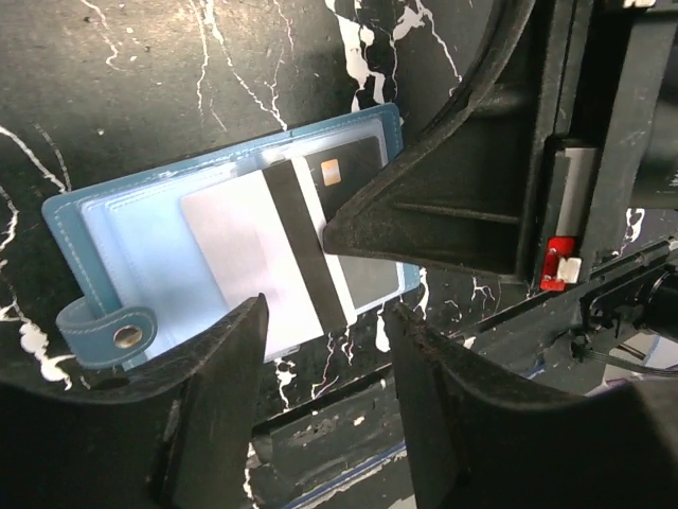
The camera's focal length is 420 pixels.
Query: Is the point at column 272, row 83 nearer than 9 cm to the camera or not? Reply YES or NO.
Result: NO
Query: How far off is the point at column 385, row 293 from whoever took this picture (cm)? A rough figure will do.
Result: Estimated at 23 cm.
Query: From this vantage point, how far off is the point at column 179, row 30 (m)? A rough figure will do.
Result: It's 0.15 m away.
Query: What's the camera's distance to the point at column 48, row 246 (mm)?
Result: Roughly 157 mm.
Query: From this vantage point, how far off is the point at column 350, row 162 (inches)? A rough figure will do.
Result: That's 8 in.
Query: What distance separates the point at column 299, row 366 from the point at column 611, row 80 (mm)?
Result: Looks like 186 mm.
